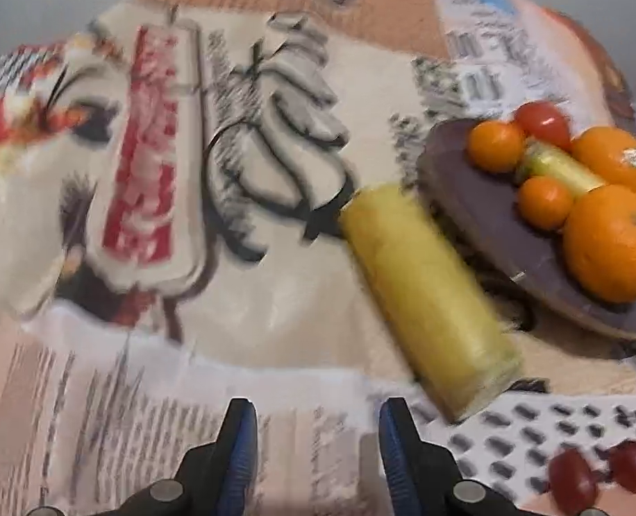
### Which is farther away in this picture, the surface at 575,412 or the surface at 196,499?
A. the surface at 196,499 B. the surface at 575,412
B

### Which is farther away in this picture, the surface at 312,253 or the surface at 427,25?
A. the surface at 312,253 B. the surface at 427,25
B

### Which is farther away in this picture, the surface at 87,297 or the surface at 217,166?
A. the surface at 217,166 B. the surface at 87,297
A

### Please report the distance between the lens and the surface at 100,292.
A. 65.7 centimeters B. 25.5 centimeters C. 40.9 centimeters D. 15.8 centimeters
D

